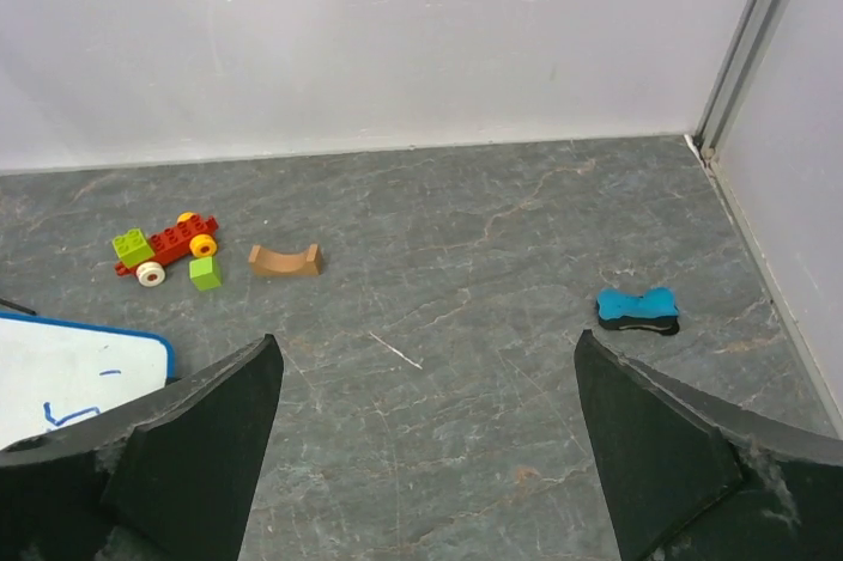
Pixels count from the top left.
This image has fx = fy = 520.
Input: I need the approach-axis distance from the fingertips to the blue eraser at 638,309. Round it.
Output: 0.21 meters
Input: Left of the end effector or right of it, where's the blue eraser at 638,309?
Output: right
